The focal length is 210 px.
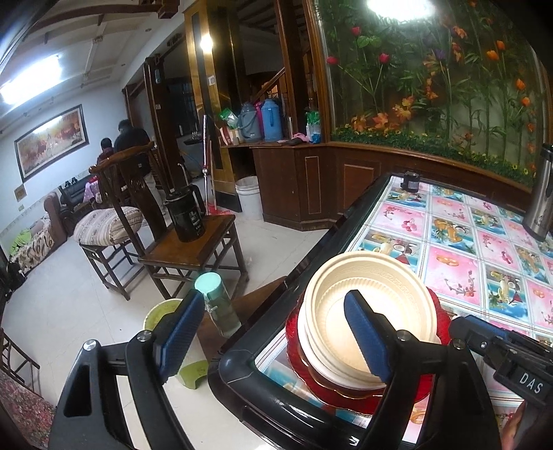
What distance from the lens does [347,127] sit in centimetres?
133.8

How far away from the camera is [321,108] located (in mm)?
1295

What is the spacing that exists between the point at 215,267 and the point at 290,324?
0.817 metres

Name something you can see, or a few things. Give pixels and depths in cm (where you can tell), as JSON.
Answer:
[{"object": "steel thermos", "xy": [539, 197]}, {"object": "green bowl", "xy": [159, 312]}, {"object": "teal-lidded bottle", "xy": [218, 301], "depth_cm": 44.5}, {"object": "small dark jar", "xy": [411, 181], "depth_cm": 55.4}]

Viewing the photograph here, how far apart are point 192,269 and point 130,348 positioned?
0.833 meters

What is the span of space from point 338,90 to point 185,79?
132.97 inches

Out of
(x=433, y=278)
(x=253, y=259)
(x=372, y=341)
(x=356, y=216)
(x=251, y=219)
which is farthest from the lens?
(x=251, y=219)

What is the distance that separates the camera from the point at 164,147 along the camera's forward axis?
2998 millimetres

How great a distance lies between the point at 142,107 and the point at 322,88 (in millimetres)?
3881

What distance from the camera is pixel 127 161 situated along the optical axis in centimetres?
84.6

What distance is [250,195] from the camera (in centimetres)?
195.4

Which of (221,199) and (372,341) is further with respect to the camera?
(221,199)

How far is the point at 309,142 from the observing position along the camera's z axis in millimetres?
1449

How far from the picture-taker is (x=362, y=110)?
1192 mm

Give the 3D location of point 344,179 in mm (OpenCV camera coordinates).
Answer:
(523, -405, 1488)

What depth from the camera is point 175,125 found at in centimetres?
324.0

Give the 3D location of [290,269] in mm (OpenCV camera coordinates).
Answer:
(109, 238, 1418)
